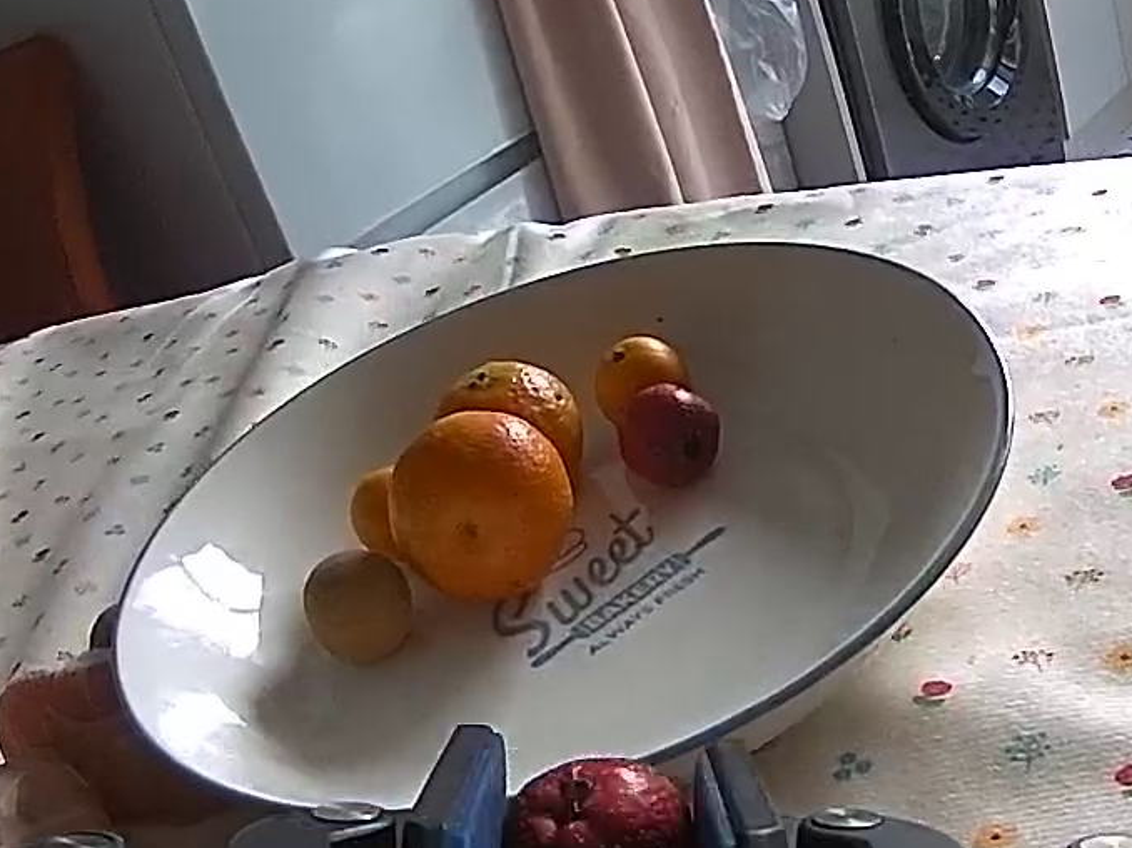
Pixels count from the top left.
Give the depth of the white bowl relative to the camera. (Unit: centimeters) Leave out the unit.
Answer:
26.5
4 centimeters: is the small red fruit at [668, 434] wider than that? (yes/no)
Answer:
No
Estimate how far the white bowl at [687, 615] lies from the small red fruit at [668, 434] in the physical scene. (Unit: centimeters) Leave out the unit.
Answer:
5.2
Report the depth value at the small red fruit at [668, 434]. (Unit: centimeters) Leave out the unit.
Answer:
29.9
